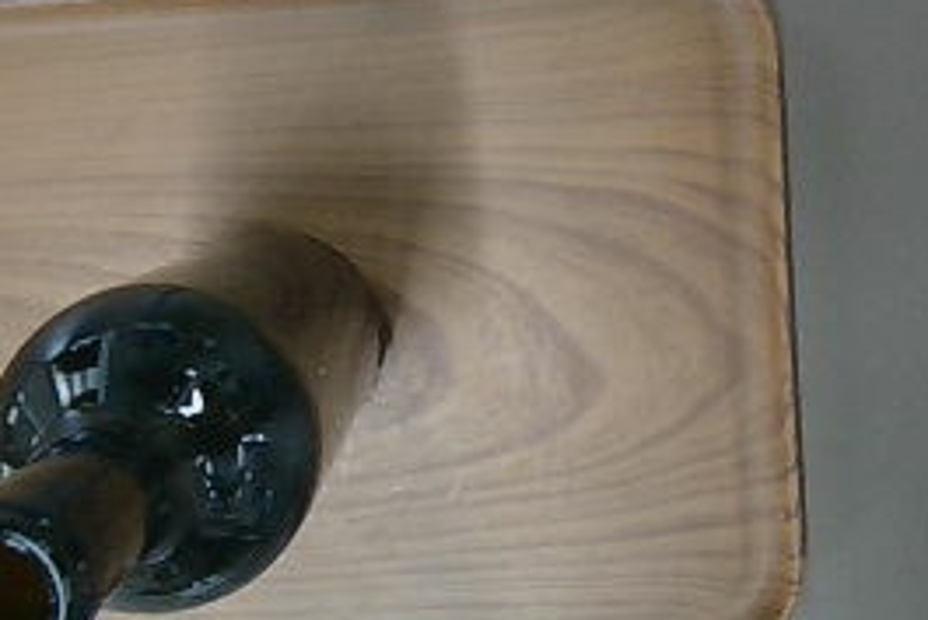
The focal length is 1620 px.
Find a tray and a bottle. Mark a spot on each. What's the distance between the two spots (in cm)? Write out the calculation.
Tray: at (537, 145), depth ≈ 49.5 cm
Bottle: at (169, 418), depth ≈ 33.5 cm
Difference in the image plane ≈ 10.8 cm
Depth difference = 49.5 - 33.5 = 16.0 cm
Total distance = √(difference in the image plane² + depth difference²) = √(10.8² + 16.0²) = 19.3 cm
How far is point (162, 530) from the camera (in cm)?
31.7
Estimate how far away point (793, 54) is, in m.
0.489
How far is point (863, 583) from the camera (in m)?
0.516
